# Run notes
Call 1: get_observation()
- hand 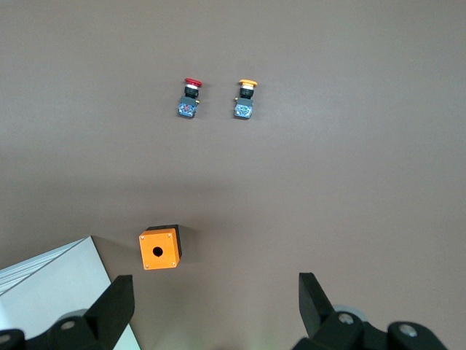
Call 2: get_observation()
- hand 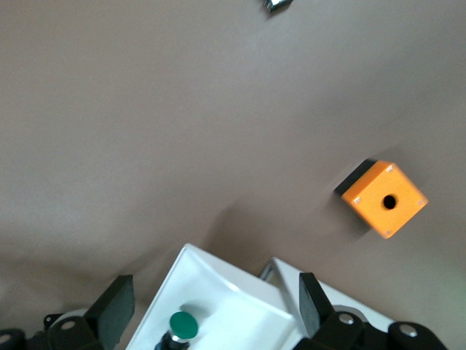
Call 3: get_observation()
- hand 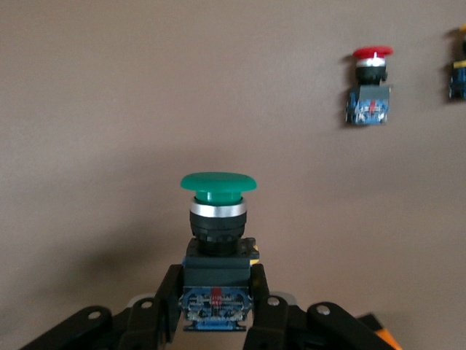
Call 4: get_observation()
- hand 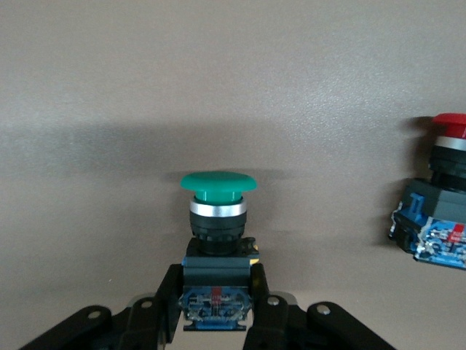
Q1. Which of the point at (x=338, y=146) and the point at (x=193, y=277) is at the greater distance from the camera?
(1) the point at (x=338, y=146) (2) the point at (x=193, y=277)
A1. (1) the point at (x=338, y=146)

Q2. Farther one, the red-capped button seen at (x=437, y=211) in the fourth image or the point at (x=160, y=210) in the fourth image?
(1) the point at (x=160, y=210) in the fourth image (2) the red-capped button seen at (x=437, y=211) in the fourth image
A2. (1) the point at (x=160, y=210) in the fourth image

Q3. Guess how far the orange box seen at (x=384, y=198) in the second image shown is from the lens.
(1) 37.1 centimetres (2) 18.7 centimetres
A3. (1) 37.1 centimetres

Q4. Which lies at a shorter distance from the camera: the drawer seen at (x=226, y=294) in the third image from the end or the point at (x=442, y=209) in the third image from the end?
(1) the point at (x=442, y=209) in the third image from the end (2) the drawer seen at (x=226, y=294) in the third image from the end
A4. (2) the drawer seen at (x=226, y=294) in the third image from the end

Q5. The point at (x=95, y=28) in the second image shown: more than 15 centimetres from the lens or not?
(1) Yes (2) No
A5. (1) Yes

